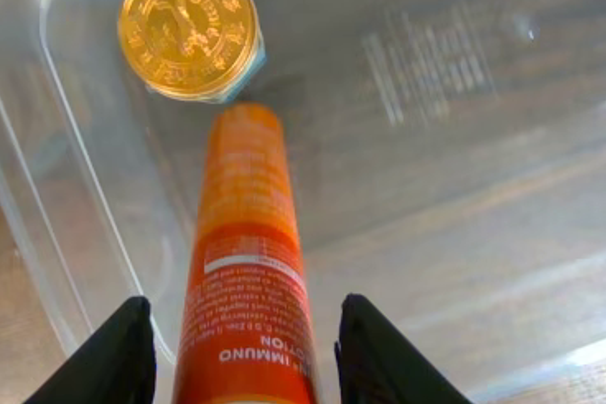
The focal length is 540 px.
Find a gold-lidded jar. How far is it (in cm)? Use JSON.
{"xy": [190, 33], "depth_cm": 14.9}
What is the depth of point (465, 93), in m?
0.204
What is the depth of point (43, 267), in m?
0.212
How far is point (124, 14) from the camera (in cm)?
14.9
